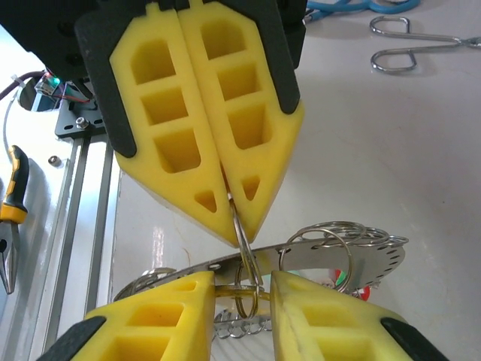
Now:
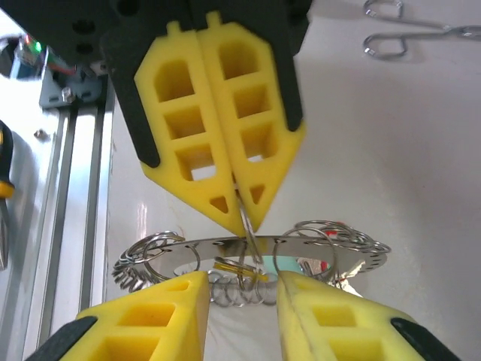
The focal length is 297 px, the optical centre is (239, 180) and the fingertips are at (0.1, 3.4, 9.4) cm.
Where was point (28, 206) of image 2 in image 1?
[39, 230]
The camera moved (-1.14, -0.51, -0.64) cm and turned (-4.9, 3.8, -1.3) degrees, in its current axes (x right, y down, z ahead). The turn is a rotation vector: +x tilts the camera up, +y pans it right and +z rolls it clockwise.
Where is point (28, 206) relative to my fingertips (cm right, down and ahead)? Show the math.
In image 1: (39, 230)
Lens distortion: small
Corrected for the turn = (39, 230) rotated by (4.9, -3.8, 1.3) degrees = (10, 201)
Shift in x = 10 - 28 = -18 px
Pixels from centre = 10 - 239 = -229 px
Depth = (focal length · move right - pixels from centre · move ahead) / shift = (297 · (-1.14) - (-229) · (-0.64)) / (-18) = (-338.58 - 146.56) / (-18) = -485.14 / (-18) = 27.0 cm
Right of the camera ≈ -19.4 cm
Down from the camera ≈ 2.4 cm
From the fingertips = (right, down, depth) - fingertips = (-19.4, 2.4, 27.0) - (0.1, 3.4, 9.4) = (-19.5, -1.0, 17.6) cm
Would the fingertips close on that exact spot? no
